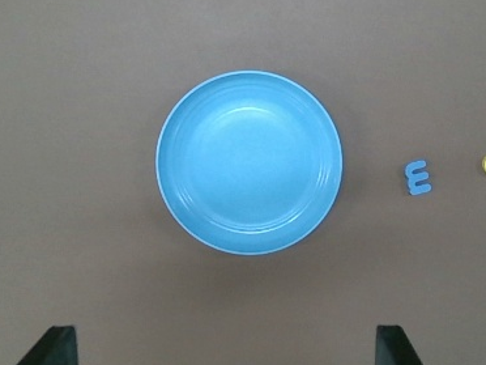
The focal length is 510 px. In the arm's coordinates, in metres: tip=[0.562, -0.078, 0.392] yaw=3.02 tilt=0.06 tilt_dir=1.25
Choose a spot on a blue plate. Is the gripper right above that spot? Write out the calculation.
Blue plate: pixel (248, 145)
Spot straight below the gripper: (255, 150)
Gap right in the image ≈ -0.007 m
Gap up in the image ≈ 0.005 m
Image right, in the arm's axes = (cos(yaw), sin(yaw)) = (cos(3.02), sin(3.02)) = (-0.993, 0.121)
Image up, in the arm's axes = (-sin(yaw), cos(yaw)) = (-0.121, -0.993)
Move = gap right · image right + gap up · image up = -0.007 · (-0.993, 0.121) + 0.005 · (-0.121, -0.993) = (0.006, -0.006) m
Target = tip + move = (0.562, -0.078) + (0.006, -0.006) = (0.568, -0.084) m
Distance to move = √(0.006² + (-0.006)²) = 0.008 m
Lined up (within 0.02 m)? 0.008 < 0.02, so yes
